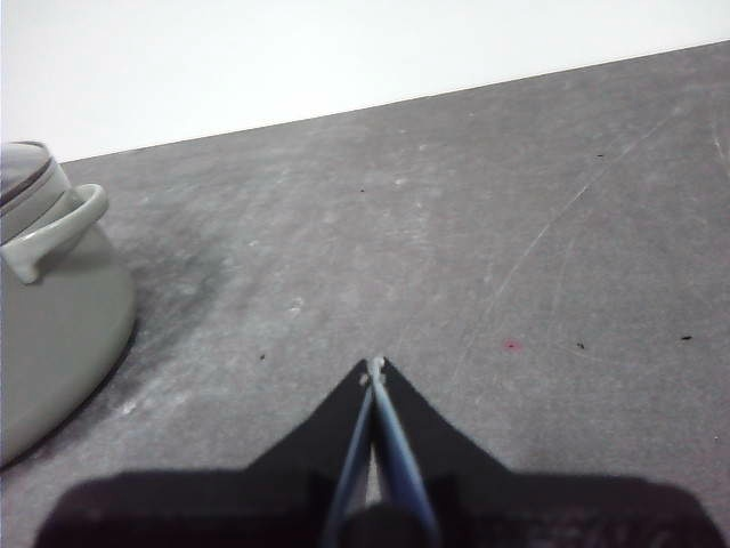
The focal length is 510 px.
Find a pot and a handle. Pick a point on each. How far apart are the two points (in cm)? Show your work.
Pot: at (66, 288), depth ≈ 30.1 cm
Handle: at (29, 248), depth ≈ 26.8 cm
Gap across the image ≈ 2.2 cm
Depth gap = 30.1 − 26.8 = 3.3 cm
Distance = √(gap across the image² + depth gap²) = √(2.2² + 3.3²) = 4.0 cm
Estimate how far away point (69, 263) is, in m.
0.302
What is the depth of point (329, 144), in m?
0.659
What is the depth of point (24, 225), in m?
0.282
